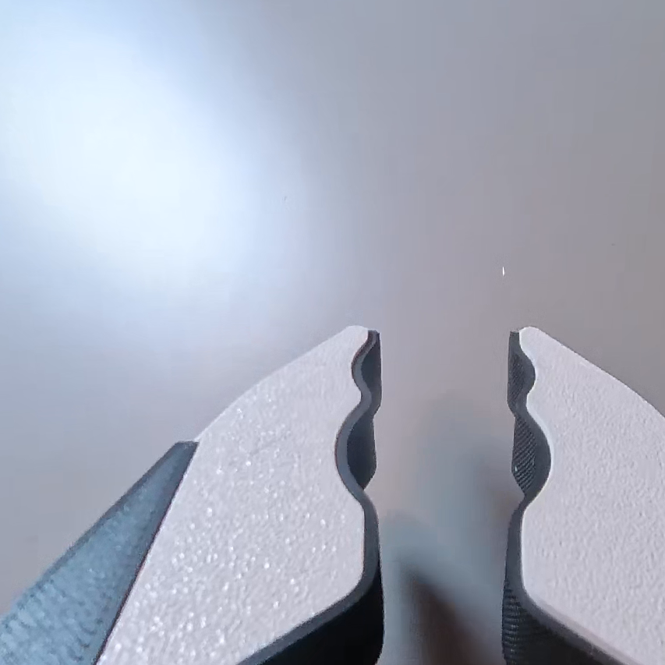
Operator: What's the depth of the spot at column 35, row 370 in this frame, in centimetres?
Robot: 21 centimetres
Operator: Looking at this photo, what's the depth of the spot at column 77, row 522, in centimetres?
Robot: 19 centimetres
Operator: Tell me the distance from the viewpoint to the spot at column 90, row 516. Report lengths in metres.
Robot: 0.18 metres
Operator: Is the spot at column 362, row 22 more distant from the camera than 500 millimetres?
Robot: no
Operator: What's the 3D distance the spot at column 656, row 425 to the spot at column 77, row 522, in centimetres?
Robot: 16 centimetres
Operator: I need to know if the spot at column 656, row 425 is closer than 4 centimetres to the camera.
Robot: no
